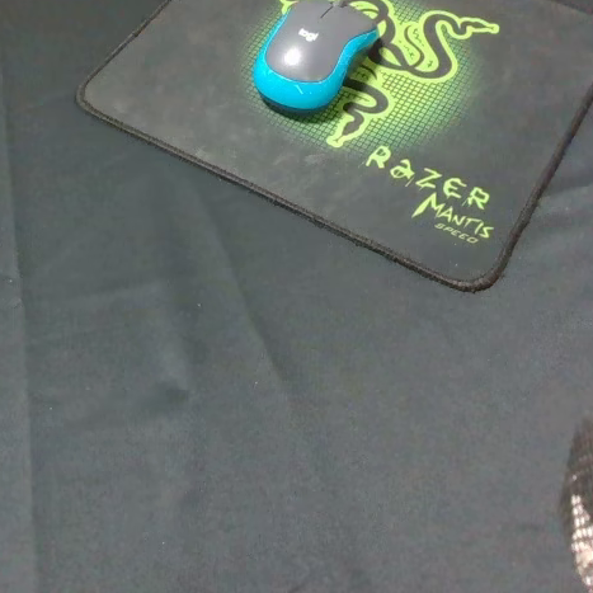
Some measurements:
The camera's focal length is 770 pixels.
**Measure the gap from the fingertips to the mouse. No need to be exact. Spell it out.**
thirty-six centimetres

